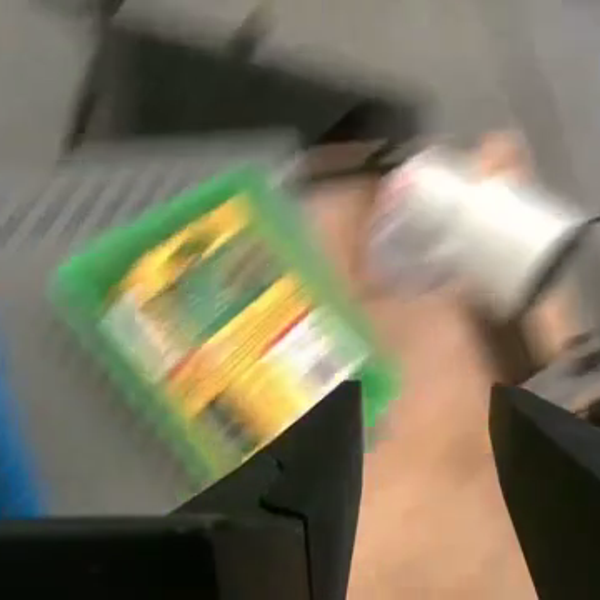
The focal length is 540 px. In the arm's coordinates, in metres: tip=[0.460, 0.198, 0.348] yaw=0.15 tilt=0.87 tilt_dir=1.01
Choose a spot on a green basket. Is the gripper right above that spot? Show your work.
Green basket: pixel (214, 192)
Spot straight below the gripper: (94, 437)
Gap right in the image ≈ 0.005 m
Gap up in the image ≈ 0.111 m
Image right, in the arm's axes = (cos(yaw), sin(yaw)) = (cos(0.15), sin(0.15)) = (0.989, 0.149)
Image up, in the arm's axes = (-sin(yaw), cos(yaw)) = (-0.149, 0.989)
Move = gap right · image right + gap up · image up = 0.005 · (0.989, 0.149) + 0.111 · (-0.149, 0.989) = (-0.012, 0.111) m
Goal = tip + move = (0.460, 0.198) + (-0.012, 0.111) = (0.448, 0.309) m
Distance to move = √((-0.012)² + 0.111²) = 0.112 m
Lined up (within 0.02 m)? 0.112 ≥ 0.02, so no
